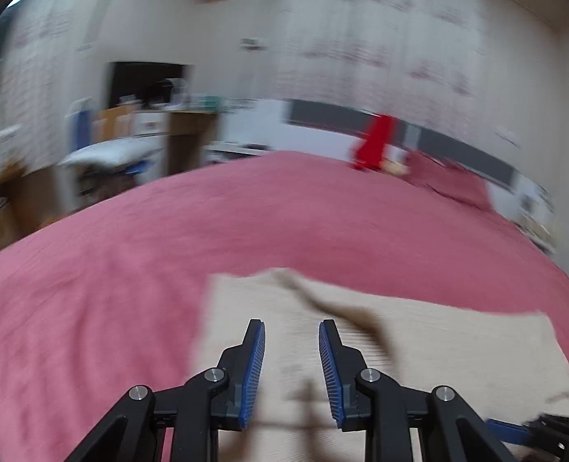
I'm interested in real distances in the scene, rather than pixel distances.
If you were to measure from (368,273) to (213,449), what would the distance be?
0.943 ft

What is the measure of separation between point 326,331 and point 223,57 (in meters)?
2.595

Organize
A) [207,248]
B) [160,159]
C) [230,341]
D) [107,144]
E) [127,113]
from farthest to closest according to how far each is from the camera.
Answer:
[160,159]
[127,113]
[107,144]
[207,248]
[230,341]

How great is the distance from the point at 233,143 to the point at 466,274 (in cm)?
186.1

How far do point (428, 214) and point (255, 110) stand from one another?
5.780 feet

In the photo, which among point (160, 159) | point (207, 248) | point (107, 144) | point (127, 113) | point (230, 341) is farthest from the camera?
point (160, 159)

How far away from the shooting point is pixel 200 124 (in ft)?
6.829

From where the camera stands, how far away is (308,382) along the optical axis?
0.449 ft

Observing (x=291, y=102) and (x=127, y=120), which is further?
(x=291, y=102)

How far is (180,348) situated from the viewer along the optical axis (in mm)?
157

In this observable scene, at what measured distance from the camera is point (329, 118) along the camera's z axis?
1784 millimetres

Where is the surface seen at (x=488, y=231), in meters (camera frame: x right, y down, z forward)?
(0.689, -0.020, 0.651)

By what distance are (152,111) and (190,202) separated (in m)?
1.506

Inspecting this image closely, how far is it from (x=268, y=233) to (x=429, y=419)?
329 mm

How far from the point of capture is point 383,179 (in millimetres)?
1113

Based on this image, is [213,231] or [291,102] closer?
[213,231]

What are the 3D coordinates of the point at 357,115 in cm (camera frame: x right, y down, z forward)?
(53.6, -88.1, 170.5)

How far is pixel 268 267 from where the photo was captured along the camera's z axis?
0.281m

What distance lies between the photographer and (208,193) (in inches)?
20.46

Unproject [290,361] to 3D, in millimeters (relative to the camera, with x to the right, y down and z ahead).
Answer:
(3, 87, 153)

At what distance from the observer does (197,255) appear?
0.925 ft

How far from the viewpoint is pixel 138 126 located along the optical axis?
4.609 feet

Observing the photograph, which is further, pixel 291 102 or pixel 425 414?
pixel 291 102
